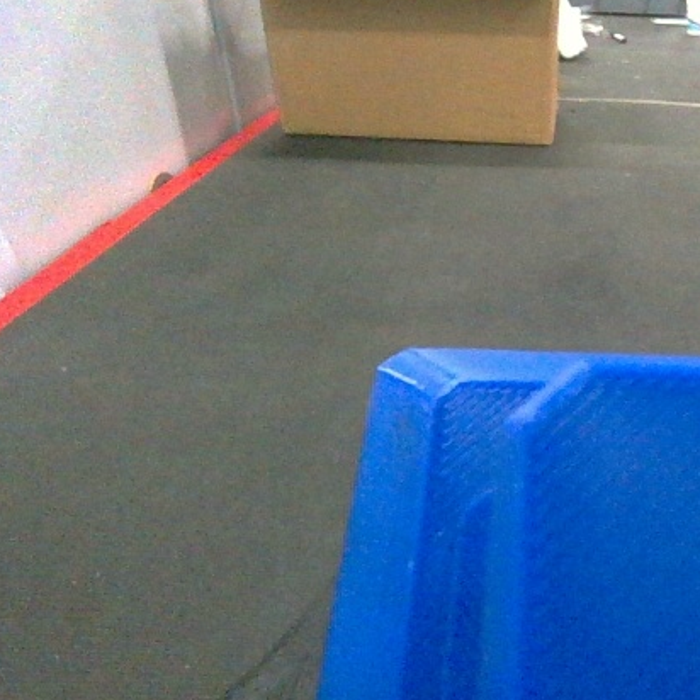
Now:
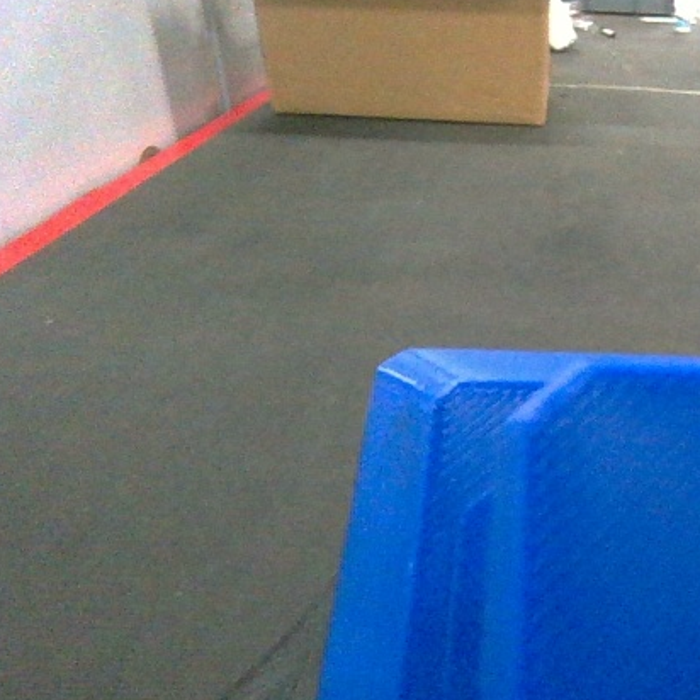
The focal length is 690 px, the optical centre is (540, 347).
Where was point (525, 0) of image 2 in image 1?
[534, 24]
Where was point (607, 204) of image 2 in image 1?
[614, 233]
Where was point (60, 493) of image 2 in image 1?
[72, 556]
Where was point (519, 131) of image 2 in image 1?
[527, 151]
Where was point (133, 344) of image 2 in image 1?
[144, 392]
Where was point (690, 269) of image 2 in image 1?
[696, 304]
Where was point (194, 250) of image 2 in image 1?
[205, 288]
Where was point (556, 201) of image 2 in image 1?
[563, 229]
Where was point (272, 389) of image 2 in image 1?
[279, 442]
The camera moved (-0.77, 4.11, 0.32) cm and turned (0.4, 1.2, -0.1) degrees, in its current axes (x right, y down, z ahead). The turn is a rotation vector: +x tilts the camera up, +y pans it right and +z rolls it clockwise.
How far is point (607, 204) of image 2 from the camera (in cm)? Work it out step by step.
Match in image 1: (614, 233)
Lens distortion: small
With the camera's turn undone = (614, 233) rotated by (-0.4, -1.2, 0.1) degrees = (600, 238)
Parallax in y = 238 - 204 = 34 px
Pixels from centre = 238 - 347 = -109 px
Depth = (focal length * move down - pixels from centre * move ahead) / parallax = (690 * 4.11 - (-109) * 0.32) / 34 = (2835.9 - (-34.88)) / 34 = 2870.78 / 34 = 84.4 cm
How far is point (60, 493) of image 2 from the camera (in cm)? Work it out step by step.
Match in image 1: (72, 556)
Lens distortion: small
With the camera's turn undone = (72, 556) rotated by (-0.4, -1.2, 0.1) degrees = (49, 564)
Parallax in y = 564 - 493 = 71 px
Pixels from centre = 564 - 347 = 217 px
Depth = (focal length * move down - pixels from centre * move ahead) / parallax = (690 * 4.11 - 217 * 0.32) / 71 = (2835.9 - 69.44) / 71 = 2766.46 / 71 = 39.0 cm
